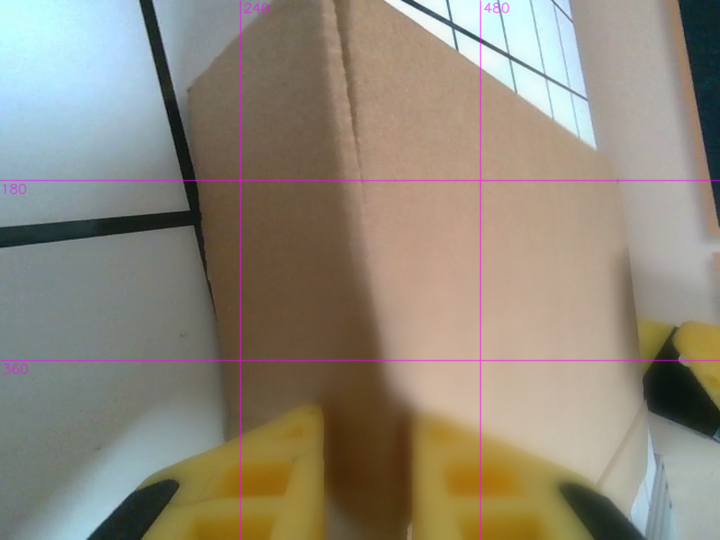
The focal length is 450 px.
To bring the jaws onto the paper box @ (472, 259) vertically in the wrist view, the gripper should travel 0.8 in up.
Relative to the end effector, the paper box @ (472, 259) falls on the right.
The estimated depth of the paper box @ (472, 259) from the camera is 4.8 in.
